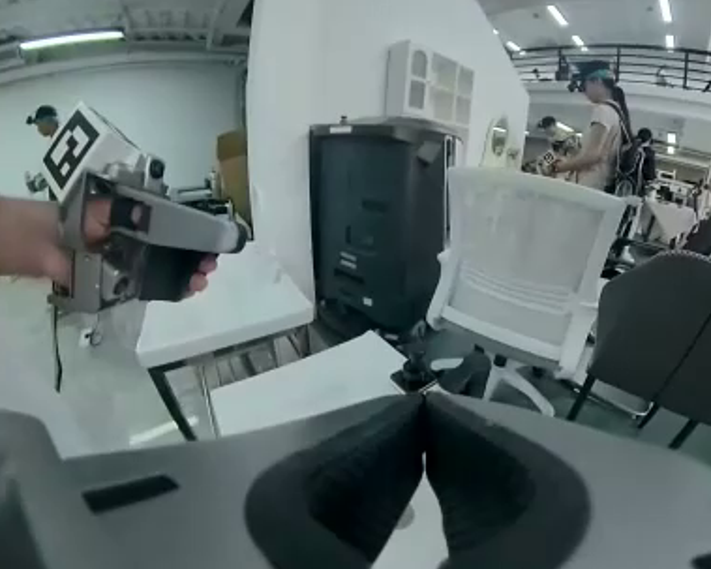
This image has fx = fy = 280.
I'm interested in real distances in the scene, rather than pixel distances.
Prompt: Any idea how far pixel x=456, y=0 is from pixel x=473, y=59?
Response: 0.66 meters.

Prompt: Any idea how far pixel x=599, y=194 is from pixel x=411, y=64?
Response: 2.24 meters.

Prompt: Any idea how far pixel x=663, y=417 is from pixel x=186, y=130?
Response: 4.88 meters.

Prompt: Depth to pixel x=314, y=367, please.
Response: 0.64 meters.

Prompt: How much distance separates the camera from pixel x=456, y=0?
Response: 1.94 meters.

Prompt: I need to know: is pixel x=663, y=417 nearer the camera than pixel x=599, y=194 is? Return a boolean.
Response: False

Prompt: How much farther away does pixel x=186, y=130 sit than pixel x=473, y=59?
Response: 0.82 meters.

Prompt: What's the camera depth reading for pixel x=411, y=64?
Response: 1.93 meters.

